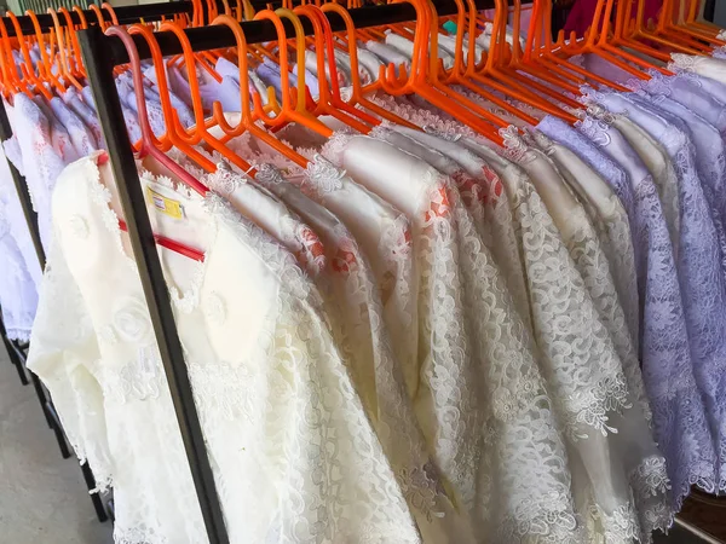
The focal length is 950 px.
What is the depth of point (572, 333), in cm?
102.5
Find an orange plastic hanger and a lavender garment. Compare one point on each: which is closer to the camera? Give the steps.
Orange plastic hanger: at (149, 146), depth ≈ 98.6 cm
Lavender garment: at (693, 267), depth ≈ 115.4 cm
Depths: 98.6 < 115.4
Closer to the camera: orange plastic hanger
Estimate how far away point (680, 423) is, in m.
1.227
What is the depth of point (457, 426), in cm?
98.1
